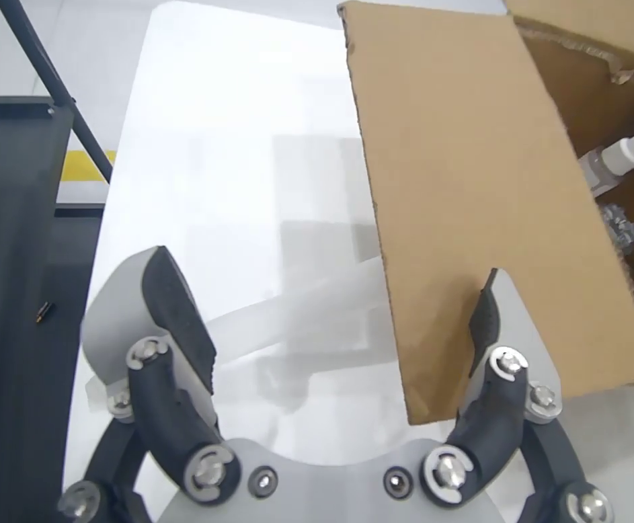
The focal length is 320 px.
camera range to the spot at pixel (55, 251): 789 mm.
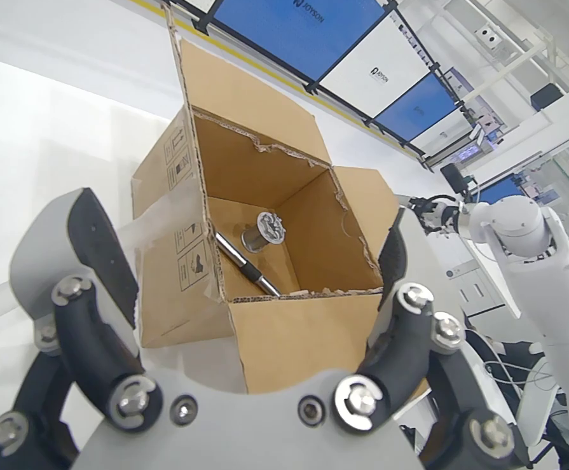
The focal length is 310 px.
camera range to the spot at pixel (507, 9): 4854 mm.
